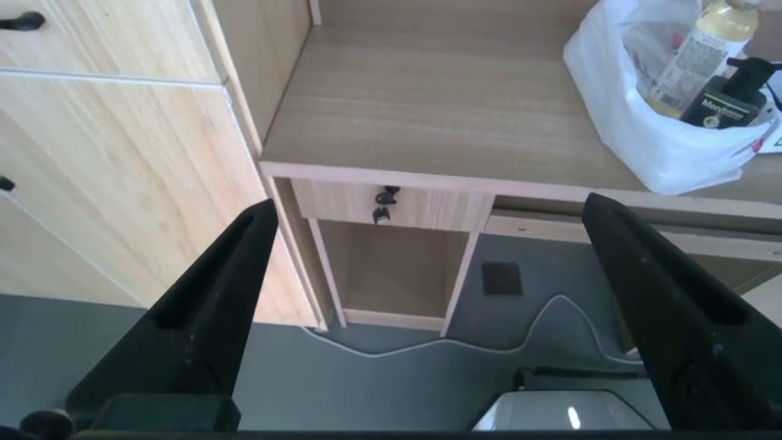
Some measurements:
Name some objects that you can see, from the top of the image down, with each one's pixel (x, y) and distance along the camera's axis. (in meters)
- clear plastic bottle: [725, 27]; 0.421 m
- wooden desk drawer: [122, 38]; 0.394 m
- white plastic bag: [620, 43]; 0.488 m
- wooden desk drawer: [420, 208]; 0.585 m
- wooden desk drawer: [759, 247]; 0.583 m
- light wooden cabinet: [33, 260]; 0.869 m

